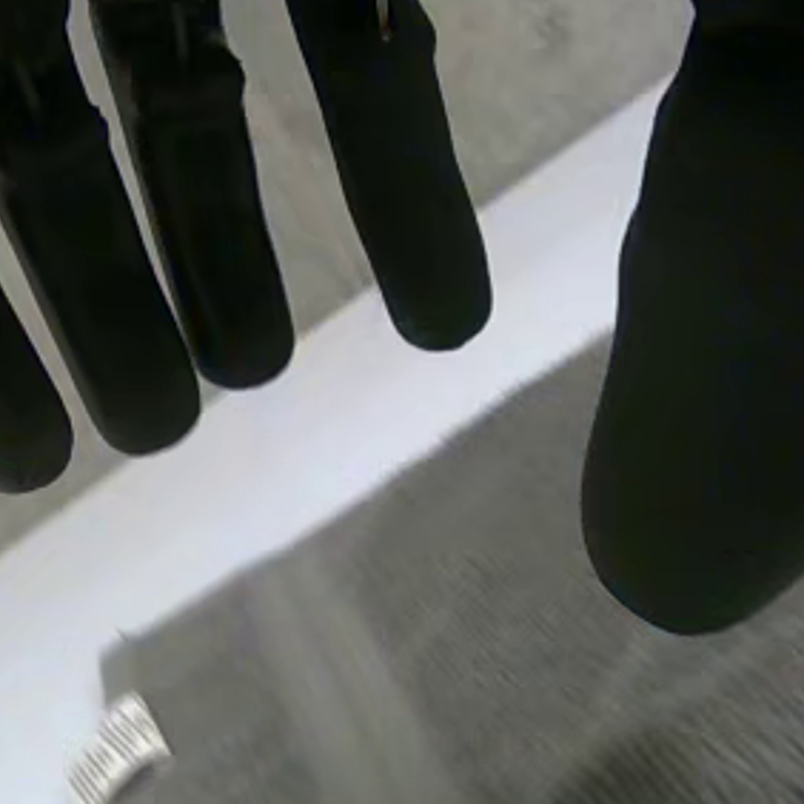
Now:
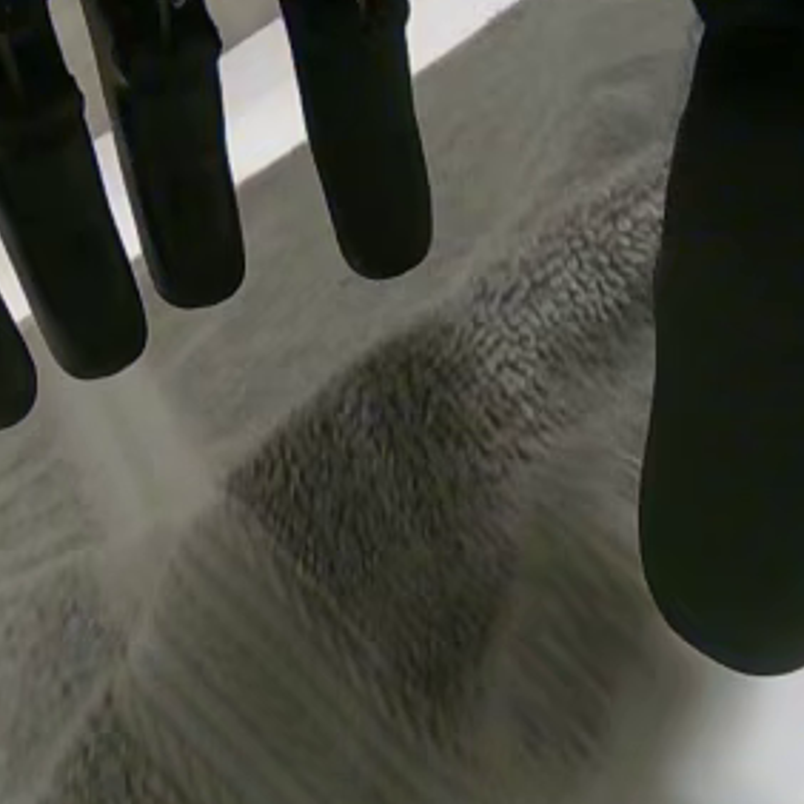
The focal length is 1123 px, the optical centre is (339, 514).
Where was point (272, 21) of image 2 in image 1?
hidden
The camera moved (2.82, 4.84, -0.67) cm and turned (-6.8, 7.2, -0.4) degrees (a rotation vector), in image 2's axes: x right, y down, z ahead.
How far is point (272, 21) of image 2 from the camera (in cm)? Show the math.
Match in image 1: hidden, so can't triangulate
Depth by eye: about 74.8 cm
